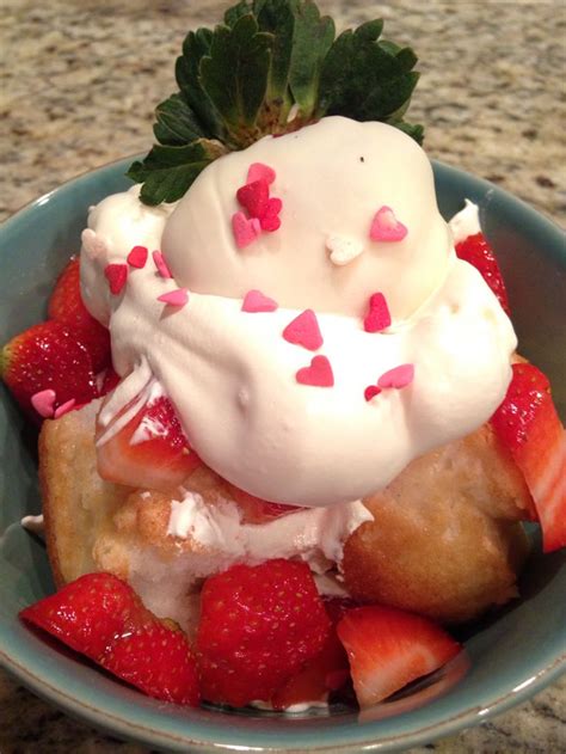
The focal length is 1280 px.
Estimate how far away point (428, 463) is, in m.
0.260
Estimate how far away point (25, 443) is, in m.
0.295
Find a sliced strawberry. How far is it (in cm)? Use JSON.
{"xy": [120, 636], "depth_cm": 24.4}
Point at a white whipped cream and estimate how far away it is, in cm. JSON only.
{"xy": [253, 351], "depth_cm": 23.9}
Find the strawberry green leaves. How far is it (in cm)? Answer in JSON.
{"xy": [238, 75], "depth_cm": 26.1}
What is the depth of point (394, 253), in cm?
25.0
